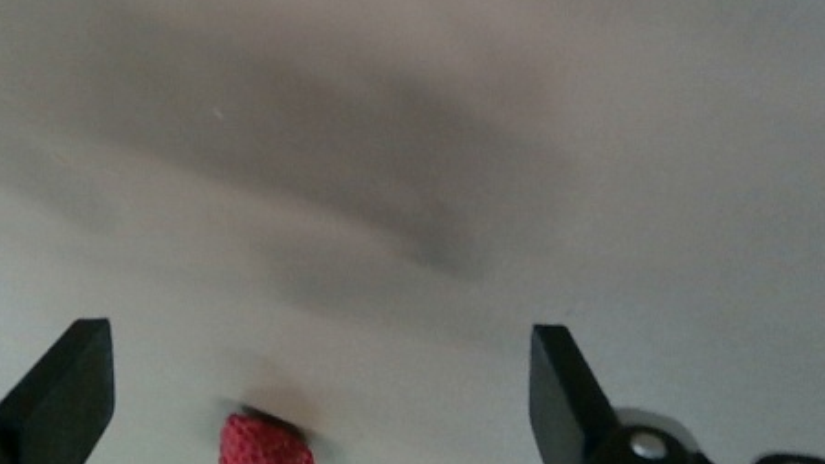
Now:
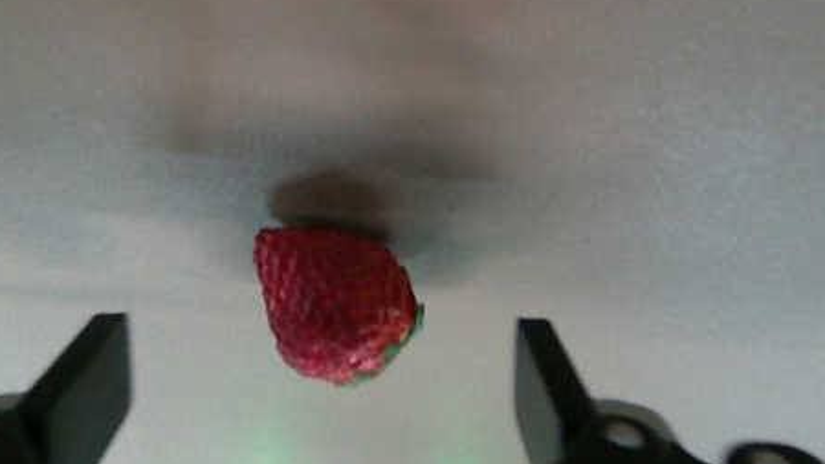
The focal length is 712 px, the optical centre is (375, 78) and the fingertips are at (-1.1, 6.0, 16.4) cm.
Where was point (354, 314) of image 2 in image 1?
out of view
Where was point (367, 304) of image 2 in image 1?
out of view
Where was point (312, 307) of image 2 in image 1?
out of view
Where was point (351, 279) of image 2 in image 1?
out of view
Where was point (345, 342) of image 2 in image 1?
out of view
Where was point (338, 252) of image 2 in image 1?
[280, 447]
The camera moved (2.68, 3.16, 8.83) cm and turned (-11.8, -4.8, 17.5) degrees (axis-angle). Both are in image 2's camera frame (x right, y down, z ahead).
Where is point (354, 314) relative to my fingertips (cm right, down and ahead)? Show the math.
In image 1: out of view, so can't triangulate
Estimated depth ~ 14.7 cm
Right of the camera = (x - centre x) * depth / focal length = (354 - 375) * 14.7 / 712 = -0.4 cm
Down from the camera = (y - centre y) * depth / focal length = (314 - 78) * 14.7 / 712 = 4.9 cm
From the fingertips = (right, down, depth) - fingertips = (-0.4, 4.9, 14.7) - (-1.1, 6.0, 16.4) = (0.7, -1.1, -1.7) cm
Between the fingers? maybe
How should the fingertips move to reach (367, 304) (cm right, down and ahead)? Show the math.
In image 1: out of view, so can't triangulate
Estimated depth ~ 14.8 cm
Right of the camera = (x - centre x) * depth / focal length = (367 - 375) * 14.8 / 712 = -0.2 cm
Down from the camera = (y - centre y) * depth / focal length = (304 - 78) * 14.8 / 712 = 4.7 cm
From the fingertips = (right, down, depth) - fingertips = (-0.2, 4.7, 14.8) - (-1.1, 6.0, 16.4) = (0.9, -1.3, -1.6) cm
Between the fingers? maybe
